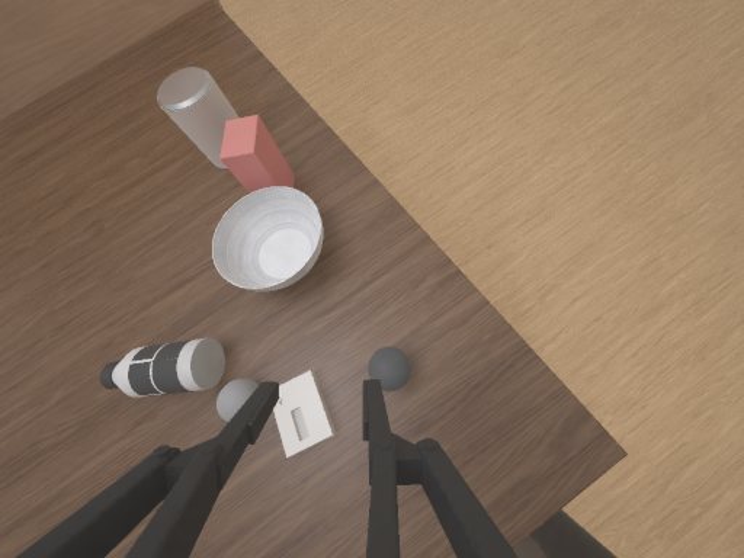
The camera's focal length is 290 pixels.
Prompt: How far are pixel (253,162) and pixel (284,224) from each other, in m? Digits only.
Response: 0.09

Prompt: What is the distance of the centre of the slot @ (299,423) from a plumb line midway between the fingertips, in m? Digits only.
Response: 0.08

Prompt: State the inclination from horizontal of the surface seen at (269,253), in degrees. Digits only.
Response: 0

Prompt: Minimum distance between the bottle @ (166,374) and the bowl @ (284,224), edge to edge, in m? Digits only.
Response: 0.06

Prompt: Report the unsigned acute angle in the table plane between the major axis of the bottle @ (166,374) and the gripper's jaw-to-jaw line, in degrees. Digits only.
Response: 5

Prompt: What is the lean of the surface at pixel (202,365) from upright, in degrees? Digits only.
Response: 0

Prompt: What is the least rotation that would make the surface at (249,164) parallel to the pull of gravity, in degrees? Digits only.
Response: 0

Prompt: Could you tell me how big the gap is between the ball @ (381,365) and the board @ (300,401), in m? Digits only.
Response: 0.06

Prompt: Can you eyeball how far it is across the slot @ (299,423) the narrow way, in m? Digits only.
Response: 0.01

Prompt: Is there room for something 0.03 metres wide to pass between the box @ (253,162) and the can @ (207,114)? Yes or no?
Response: yes

